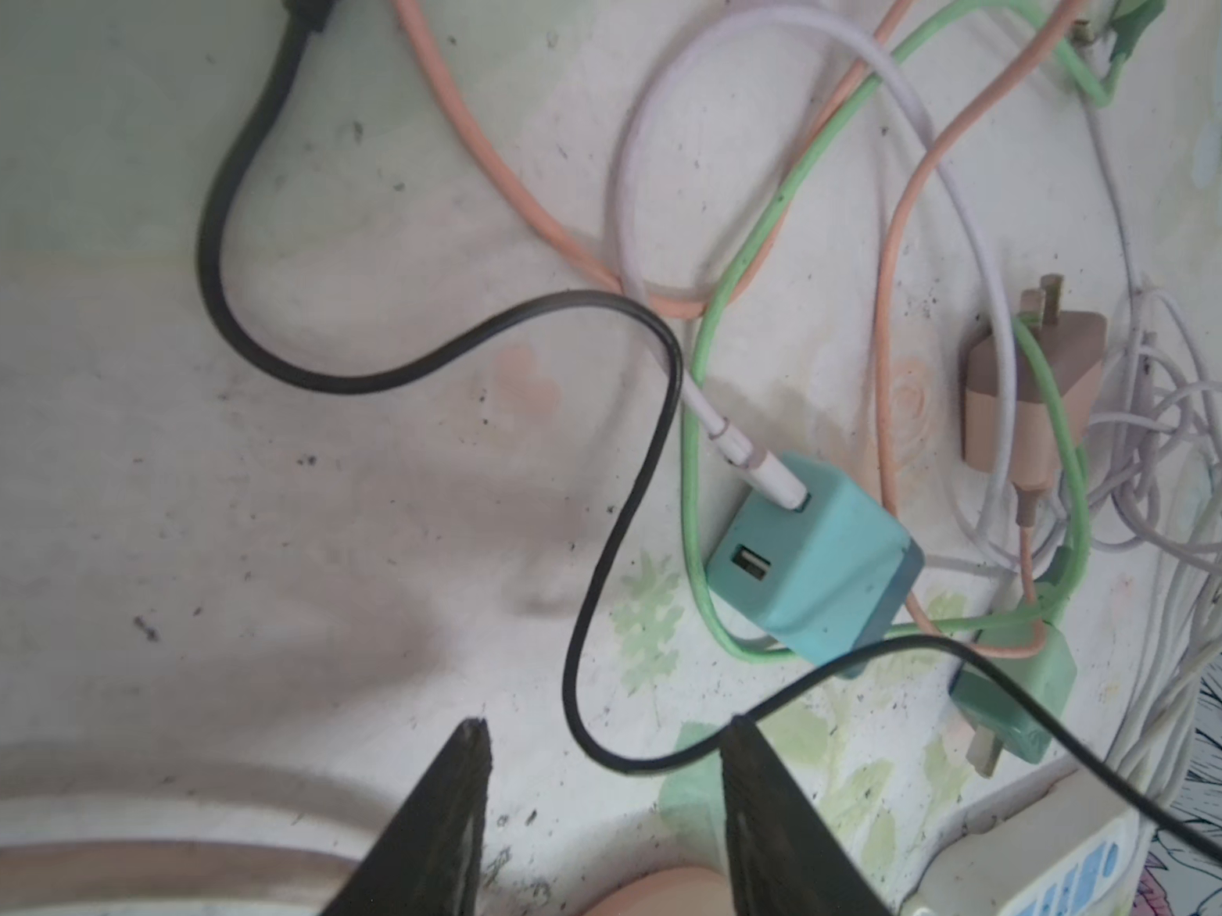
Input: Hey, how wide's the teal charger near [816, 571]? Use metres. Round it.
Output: About 0.05m.
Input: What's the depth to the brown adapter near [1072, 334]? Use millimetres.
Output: Roughly 172mm.
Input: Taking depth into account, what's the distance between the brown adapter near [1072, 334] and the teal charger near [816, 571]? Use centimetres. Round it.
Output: About 13cm, straight-line.
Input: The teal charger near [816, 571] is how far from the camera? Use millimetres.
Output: That's 124mm.
